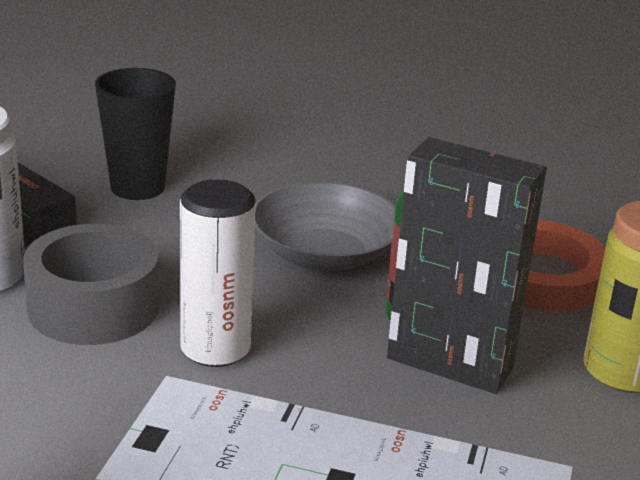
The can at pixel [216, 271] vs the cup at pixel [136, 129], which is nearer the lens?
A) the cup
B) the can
B)
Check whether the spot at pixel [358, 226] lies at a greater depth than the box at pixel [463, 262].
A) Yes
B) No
A)
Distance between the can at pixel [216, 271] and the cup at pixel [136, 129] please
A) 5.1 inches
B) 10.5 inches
B)
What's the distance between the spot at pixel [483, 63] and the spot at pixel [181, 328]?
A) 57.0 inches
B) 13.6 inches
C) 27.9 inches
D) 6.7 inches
C)
